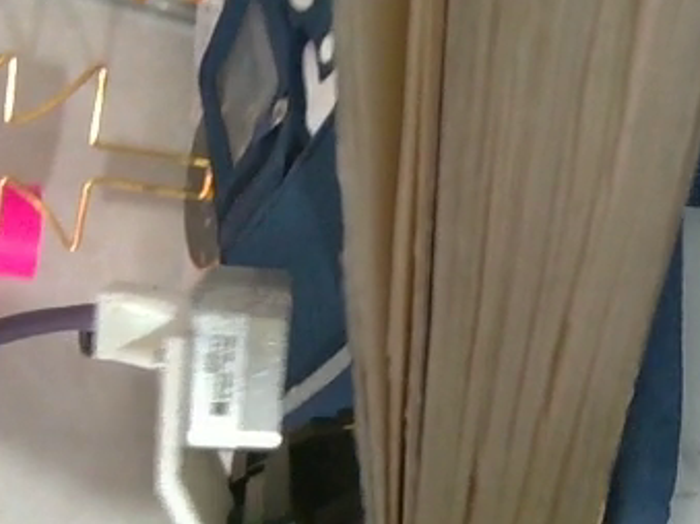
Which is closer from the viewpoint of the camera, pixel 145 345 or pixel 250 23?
pixel 145 345

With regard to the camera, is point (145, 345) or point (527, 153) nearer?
point (527, 153)

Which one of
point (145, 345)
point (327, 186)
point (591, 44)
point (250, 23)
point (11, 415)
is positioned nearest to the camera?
point (591, 44)

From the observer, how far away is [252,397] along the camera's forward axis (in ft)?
0.652

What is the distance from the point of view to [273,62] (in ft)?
1.634

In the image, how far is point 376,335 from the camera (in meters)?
0.056

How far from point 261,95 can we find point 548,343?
0.477 metres

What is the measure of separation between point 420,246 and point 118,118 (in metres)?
0.902

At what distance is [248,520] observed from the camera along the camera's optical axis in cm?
21.8

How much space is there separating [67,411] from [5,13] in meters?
0.403

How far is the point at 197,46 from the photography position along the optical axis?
91.4cm

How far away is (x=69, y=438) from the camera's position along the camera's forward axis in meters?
0.822

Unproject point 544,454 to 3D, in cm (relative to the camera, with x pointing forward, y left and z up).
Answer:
(5.5, -1.4, -1.4)

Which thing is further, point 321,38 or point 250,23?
point 250,23

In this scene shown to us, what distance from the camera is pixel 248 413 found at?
0.199 m

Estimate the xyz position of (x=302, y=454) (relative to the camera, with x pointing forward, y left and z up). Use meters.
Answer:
(0.245, 0.014, -0.058)

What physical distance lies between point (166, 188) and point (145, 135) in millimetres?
63

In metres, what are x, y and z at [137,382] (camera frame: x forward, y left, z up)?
(0.861, 0.219, -0.127)

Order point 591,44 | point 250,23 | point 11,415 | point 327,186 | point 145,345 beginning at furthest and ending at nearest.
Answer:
1. point 11,415
2. point 250,23
3. point 327,186
4. point 145,345
5. point 591,44

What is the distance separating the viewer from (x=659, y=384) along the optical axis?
0.259 meters

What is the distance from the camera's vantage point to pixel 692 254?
0.910 ft

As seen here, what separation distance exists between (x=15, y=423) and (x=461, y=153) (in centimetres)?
83.4

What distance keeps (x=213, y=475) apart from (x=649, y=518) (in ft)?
0.465
